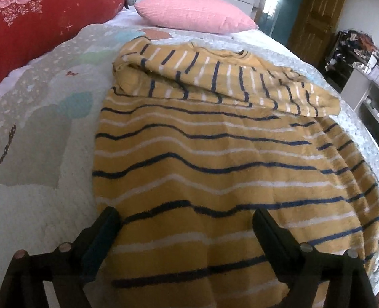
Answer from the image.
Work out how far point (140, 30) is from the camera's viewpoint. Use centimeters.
40 cm
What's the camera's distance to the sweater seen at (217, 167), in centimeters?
15 cm
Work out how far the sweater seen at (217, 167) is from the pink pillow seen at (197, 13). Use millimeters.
548 mm
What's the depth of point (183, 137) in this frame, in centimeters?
16 cm
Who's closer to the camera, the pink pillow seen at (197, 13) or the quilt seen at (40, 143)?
the quilt
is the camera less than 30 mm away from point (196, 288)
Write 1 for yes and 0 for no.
0
